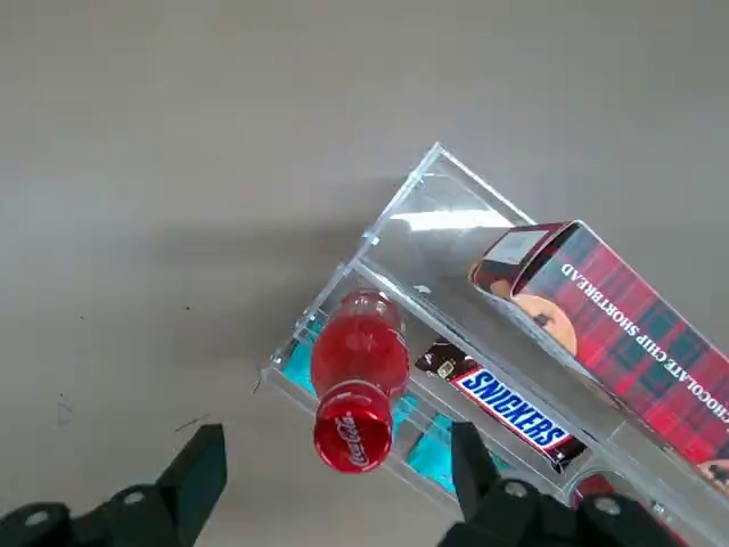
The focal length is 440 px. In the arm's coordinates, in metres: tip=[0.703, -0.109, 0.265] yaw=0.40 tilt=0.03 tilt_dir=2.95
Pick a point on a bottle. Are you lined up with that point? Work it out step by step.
Bottle: pixel (360, 361)
Going straight down, the gripper lands at: (341, 429)
Error right in the picture ~ 0.005 m
Error up in the picture ~ 0.013 m
Picture right, in the arm's axes = (cos(yaw), sin(yaw)) = (cos(0.40), sin(0.40)) = (0.921, 0.389)
Picture up, in the arm's axes = (-sin(yaw), cos(yaw)) = (-0.389, 0.921)
Move = error right * picture right + error up * picture up = 0.005 * (0.921, 0.389) + 0.013 * (-0.389, 0.921) = (0.000, 0.014) m
Target = tip + move = (0.703, -0.109) + (0.000, 0.014) = (0.703, -0.095) m
Distance to move = sqrt(0.000**2 + 0.014**2) = 0.014 m
Lined up (within 0.02 m)? 0.014 < 0.02, so yes
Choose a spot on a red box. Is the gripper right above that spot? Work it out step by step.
Red box: pixel (555, 270)
Going straight down, the gripper lands at: (341, 429)
Error right in the picture ~ 0.083 m
Error up in the picture ~ 0.054 m
Picture right, in the arm's axes = (cos(yaw), sin(yaw)) = (cos(0.40), sin(0.40)) = (0.921, 0.389)
Picture up, in the arm's axes = (-sin(yaw), cos(yaw)) = (-0.389, 0.921)
Move = error right * picture right + error up * picture up = 0.083 * (0.921, 0.389) + 0.054 * (-0.389, 0.921) = (0.055, 0.082) m
Target = tip + move = (0.703, -0.109) + (0.055, 0.082) = (0.758, -0.027) m
Distance to move = sqrt(0.055**2 + 0.082**2) = 0.099 m
Lined up (within 0.02 m)? 0.099 >= 0.02, so no
